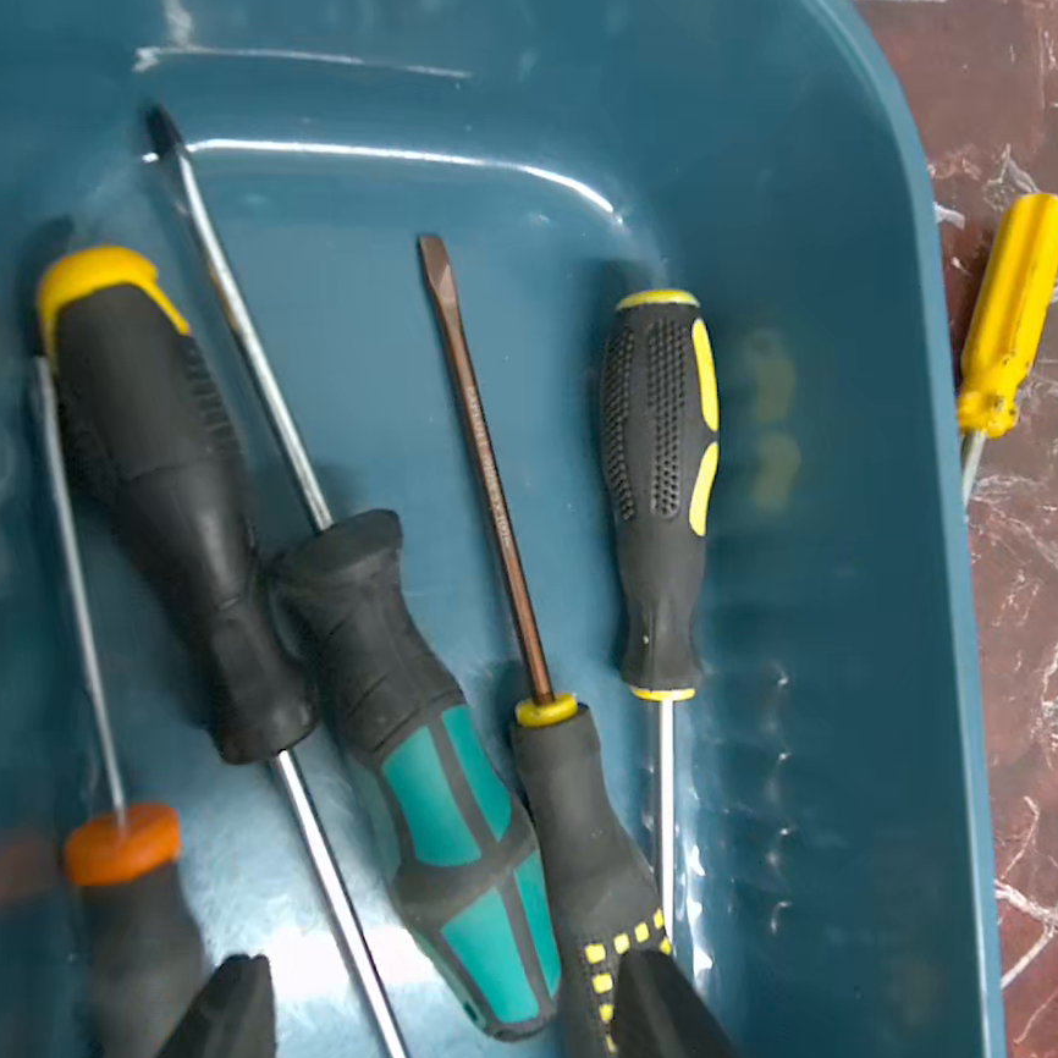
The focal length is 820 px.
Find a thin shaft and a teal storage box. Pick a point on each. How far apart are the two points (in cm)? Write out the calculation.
Thin shaft: pixel (431, 246), depth ≈ 17.7 cm
Teal storage box: pixel (456, 32), depth ≈ 14.8 cm
Difference across the image ≈ 2.7 cm
Depth difference = 17.7 - 14.8 = 2.9 cm
Straight-line distance = √(difference across the image² + depth difference²) = √(2.7² + 2.9²) = 4.0 cm
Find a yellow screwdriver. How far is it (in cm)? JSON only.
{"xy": [1034, 231], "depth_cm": 23.7}
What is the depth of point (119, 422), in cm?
13.3
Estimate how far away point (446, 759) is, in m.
0.149
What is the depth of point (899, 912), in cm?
16.0
